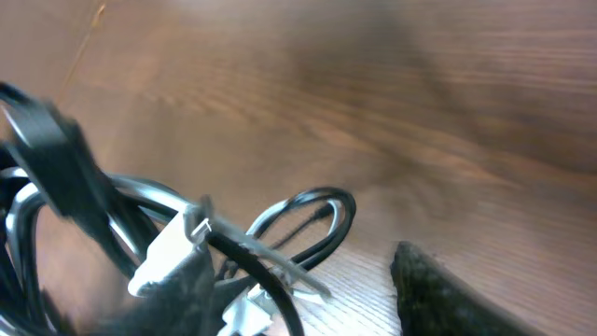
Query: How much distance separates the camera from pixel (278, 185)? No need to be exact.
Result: 0.33 metres, roughly.
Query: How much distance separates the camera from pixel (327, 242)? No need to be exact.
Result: 0.28 metres, roughly.
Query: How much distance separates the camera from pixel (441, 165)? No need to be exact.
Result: 0.25 metres, roughly.
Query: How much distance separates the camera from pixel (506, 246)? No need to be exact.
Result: 0.21 metres, roughly.
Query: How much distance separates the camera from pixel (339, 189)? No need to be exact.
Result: 0.29 metres, roughly.
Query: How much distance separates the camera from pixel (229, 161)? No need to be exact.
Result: 0.38 metres, roughly.
